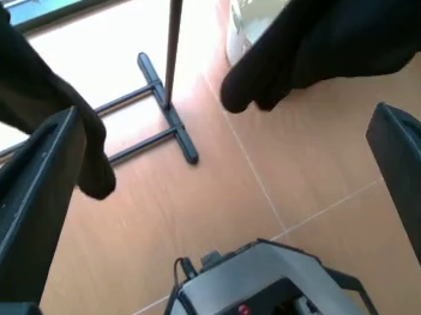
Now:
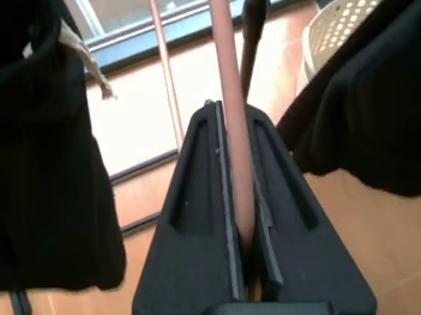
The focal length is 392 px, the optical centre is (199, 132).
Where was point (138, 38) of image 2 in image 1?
out of view
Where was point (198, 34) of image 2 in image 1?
out of view
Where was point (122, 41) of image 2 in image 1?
out of view
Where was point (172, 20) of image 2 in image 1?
out of view
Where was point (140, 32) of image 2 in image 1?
out of view
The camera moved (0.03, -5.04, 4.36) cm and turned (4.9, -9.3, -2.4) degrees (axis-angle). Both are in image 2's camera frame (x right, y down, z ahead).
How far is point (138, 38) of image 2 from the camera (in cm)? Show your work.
Match in image 1: out of view, so can't triangulate
Depth: about 146.9 cm
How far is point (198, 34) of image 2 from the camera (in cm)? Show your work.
Match in image 1: out of view, so can't triangulate
Depth: about 147.7 cm
